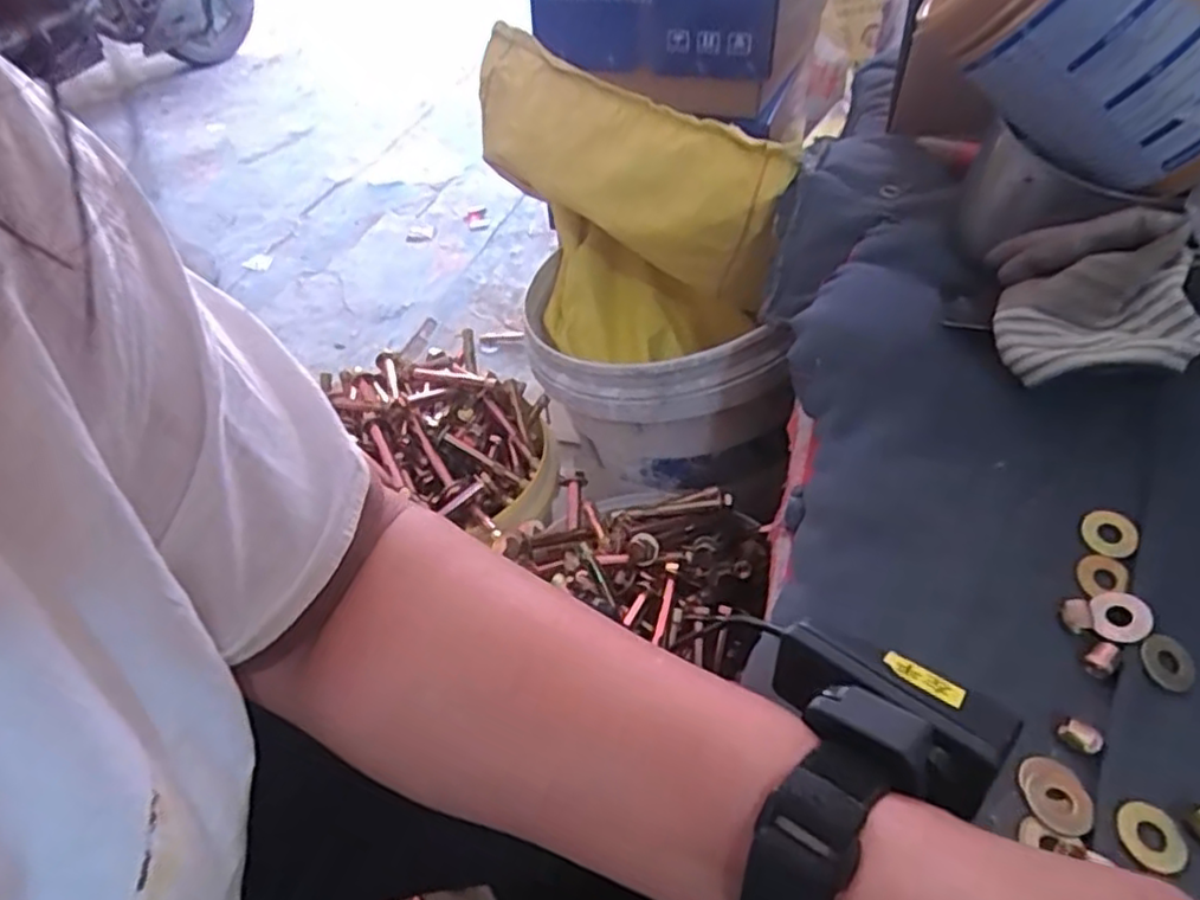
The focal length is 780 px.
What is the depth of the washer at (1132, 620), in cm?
34.9
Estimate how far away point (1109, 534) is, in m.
0.37
